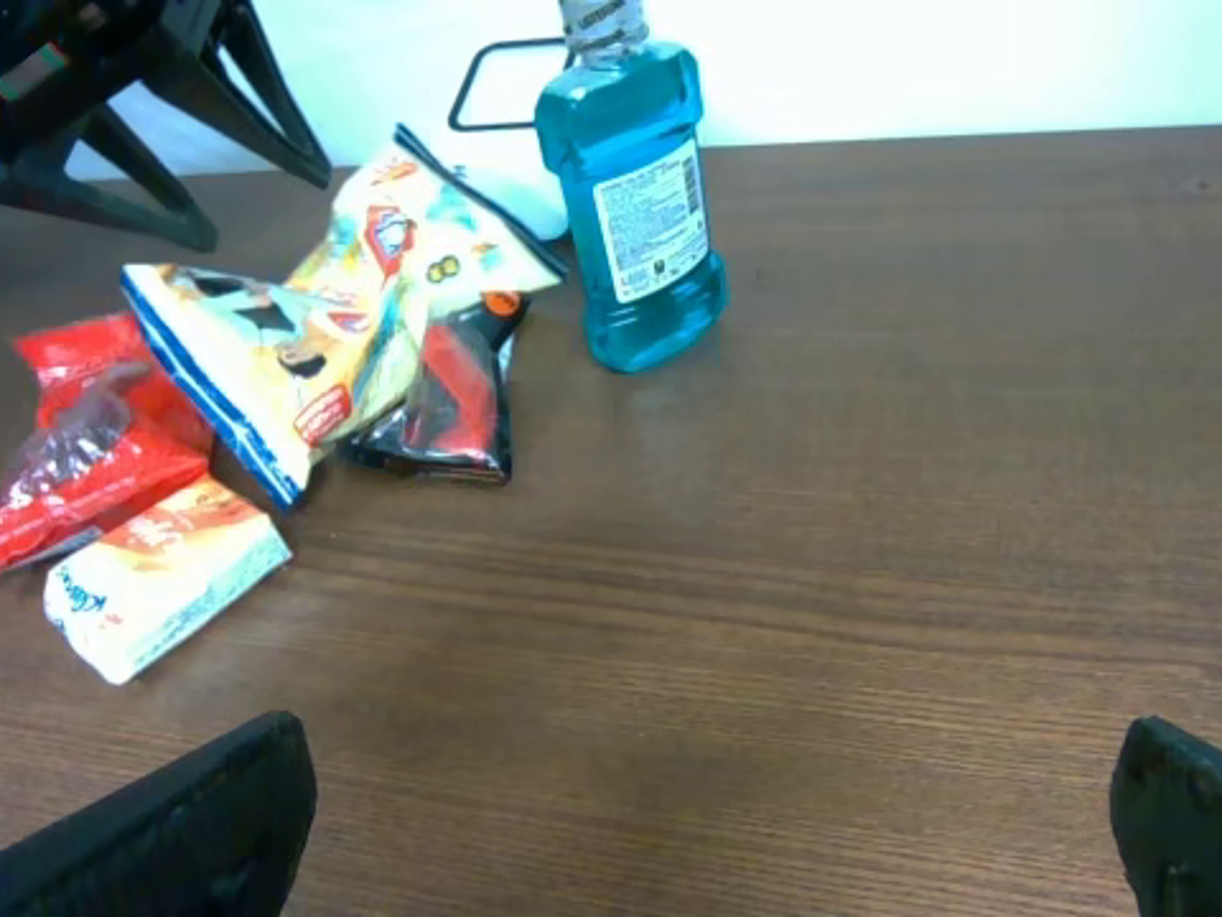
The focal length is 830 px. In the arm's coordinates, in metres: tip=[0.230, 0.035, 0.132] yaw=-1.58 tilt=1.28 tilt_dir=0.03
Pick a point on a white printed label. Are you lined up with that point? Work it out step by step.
White printed label: at (650, 202)
Where the gripper would land if it went straight down: below the picture
Error right in the picture ≈ -0.036 m
Error up in the picture ≈ 0.296 m
Picture right, in the arm's axes = (cos(yaw), sin(yaw)) = (cos(-1.58), sin(-1.58)) = (-0.009, -1.000)
Picture up, in the arm's axes = (-sin(yaw), cos(yaw)) = (1.000, -0.009)
Move = error right * picture right + error up * picture up = -0.036 * (-0.009, -1.000) + 0.296 * (1.000, -0.009) = (0.296, 0.033) m
Goal = tip + move = (0.230, 0.035) + (0.296, 0.033) = (0.526, 0.068) m
Distance to move = sqrt(0.296^2 + 0.033^2) = 0.298 m
Lined up (within 0.02 m)? 0.298 >= 0.02, so no
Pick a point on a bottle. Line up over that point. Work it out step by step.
Bottle: at (622, 103)
Where the gripper would land if it went straight down: below the picture
Error right in the picture ≈ -0.040 m
Error up in the picture ≈ 0.293 m
Picture right, in the arm's axes = (cos(yaw), sin(yaw)) = (cos(-1.58), sin(-1.58)) = (-0.009, -1.000)
Picture up, in the arm's axes = (-sin(yaw), cos(yaw)) = (1.000, -0.009)
Move = error right * picture right + error up * picture up = -0.040 * (-0.009, -1.000) + 0.293 * (1.000, -0.009) = (0.293, 0.037) m
Goal = tip + move = (0.230, 0.035) + (0.293, 0.037) = (0.523, 0.072) m
Distance to move = sqrt(0.293^2 + 0.037^2) = 0.295 m
Lined up before the move (within 0.02 m)? 0.295 >= 0.02, so no
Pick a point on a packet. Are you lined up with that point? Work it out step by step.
Packet: at (294, 355)
Where the gripper would land if it went straight down: below the picture
Error right in the picture ≈ -0.196 m
Error up in the picture ≈ 0.249 m
Picture right, in the arm's axes = (cos(yaw), sin(yaw)) = (cos(-1.58), sin(-1.58)) = (-0.009, -1.000)
Picture up, in the arm's axes = (-sin(yaw), cos(yaw)) = (1.000, -0.009)
Move = error right * picture right + error up * picture up = -0.196 * (-0.009, -1.000) + 0.249 * (1.000, -0.009) = (0.251, 0.194) m
Goal = tip + move = (0.230, 0.035) + (0.251, 0.194) = (0.481, 0.229) m
Distance to move = sqrt(0.251^2 + 0.194^2) = 0.317 m
Lined up (within 0.02 m)? 0.317 >= 0.02, so no
